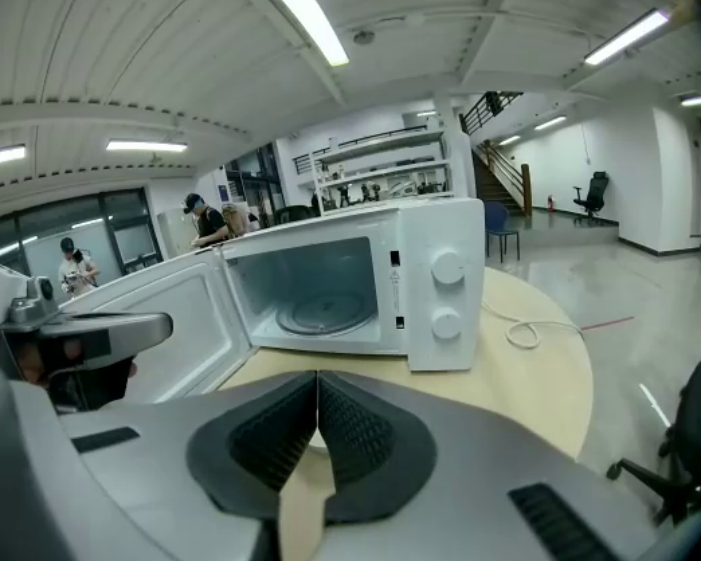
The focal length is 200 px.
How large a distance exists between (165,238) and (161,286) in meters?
4.567

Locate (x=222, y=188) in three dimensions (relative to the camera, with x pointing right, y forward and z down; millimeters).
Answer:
(-3504, 4688, -2584)

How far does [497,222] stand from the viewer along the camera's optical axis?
273.9cm

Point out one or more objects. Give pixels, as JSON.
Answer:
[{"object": "power cord", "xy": [524, 330]}]

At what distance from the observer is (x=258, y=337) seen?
0.418m

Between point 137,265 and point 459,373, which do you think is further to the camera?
point 137,265

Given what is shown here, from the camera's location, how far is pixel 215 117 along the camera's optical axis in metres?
2.190

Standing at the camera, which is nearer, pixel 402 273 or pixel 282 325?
pixel 402 273

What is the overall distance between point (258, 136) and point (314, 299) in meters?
4.205

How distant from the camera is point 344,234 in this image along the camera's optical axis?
0.949 feet

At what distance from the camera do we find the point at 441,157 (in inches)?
113.70

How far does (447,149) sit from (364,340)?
11.068ft

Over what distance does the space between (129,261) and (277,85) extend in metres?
4.221

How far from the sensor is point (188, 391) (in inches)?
10.64

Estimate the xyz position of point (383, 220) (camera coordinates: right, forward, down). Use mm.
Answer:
(46, 272, -80)

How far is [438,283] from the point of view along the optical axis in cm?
25.5

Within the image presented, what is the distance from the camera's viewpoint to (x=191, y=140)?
2.517m

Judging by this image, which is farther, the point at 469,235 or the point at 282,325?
the point at 282,325
